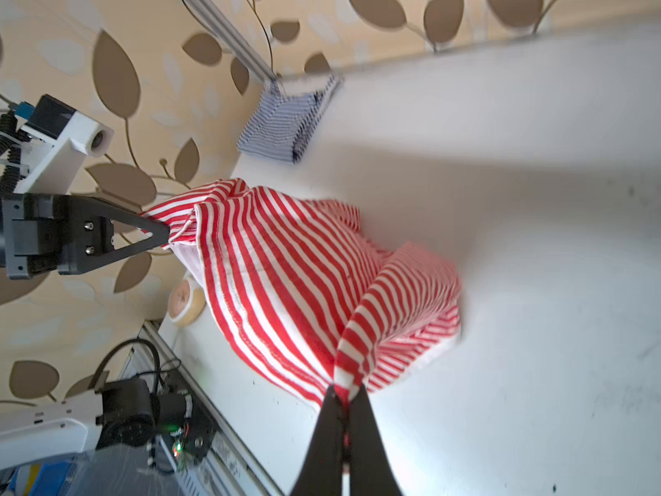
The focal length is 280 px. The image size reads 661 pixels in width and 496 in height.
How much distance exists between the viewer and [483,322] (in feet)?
1.048

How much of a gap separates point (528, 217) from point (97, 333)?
3.036 ft

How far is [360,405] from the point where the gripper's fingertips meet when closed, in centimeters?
1.6

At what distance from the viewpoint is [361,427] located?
7.2 centimetres

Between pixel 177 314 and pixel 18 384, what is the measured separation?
35.3 centimetres

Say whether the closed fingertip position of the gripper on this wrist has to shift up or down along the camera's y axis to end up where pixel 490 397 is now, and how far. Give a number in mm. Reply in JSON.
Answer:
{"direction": "down", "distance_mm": 104}

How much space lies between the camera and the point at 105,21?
1.908 ft

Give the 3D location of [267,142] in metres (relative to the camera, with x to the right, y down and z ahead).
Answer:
(-0.151, -0.239, 0.673)

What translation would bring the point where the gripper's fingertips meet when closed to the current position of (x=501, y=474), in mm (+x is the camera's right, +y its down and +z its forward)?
(168, 163, 177)

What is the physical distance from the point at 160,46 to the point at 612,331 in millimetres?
932

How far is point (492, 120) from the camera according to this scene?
387mm

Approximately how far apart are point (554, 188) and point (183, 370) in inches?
28.65

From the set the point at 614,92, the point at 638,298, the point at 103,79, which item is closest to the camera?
the point at 638,298

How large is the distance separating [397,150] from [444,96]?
0.367ft

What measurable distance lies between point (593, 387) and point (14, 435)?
68.0cm

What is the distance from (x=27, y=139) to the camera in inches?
10.44

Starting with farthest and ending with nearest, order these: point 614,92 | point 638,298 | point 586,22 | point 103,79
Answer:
point 103,79 > point 586,22 > point 614,92 > point 638,298

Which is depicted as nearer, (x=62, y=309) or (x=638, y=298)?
(x=638, y=298)

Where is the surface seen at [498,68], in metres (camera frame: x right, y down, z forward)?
(0.259, -0.258, 0.407)

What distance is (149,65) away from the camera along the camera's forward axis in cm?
65.0

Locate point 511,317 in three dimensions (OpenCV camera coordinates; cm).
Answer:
(20.6, 7.4, 30.5)

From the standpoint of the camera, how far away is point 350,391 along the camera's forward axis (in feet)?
0.284

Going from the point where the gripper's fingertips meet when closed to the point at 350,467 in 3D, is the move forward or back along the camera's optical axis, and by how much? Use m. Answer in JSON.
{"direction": "back", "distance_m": 0.033}

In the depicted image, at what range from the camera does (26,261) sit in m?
0.252

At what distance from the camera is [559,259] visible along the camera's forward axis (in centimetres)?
29.5

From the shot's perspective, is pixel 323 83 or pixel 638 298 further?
pixel 323 83

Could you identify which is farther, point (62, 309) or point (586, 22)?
point (62, 309)
